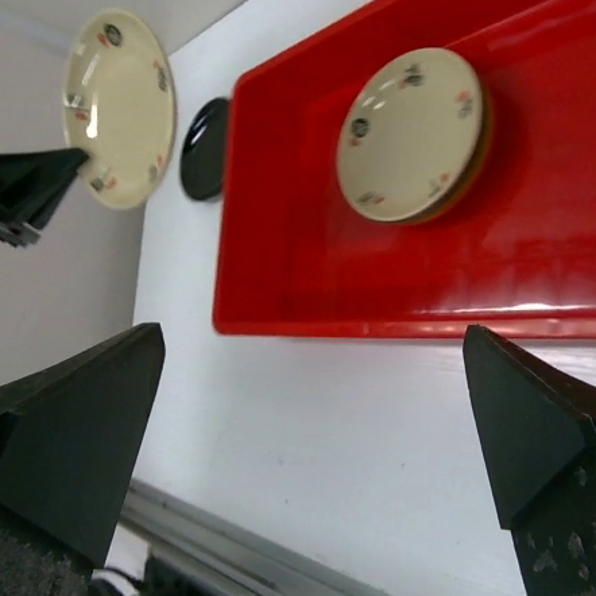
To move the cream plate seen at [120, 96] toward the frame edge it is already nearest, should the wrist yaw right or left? right
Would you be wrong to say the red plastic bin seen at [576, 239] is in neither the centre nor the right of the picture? yes
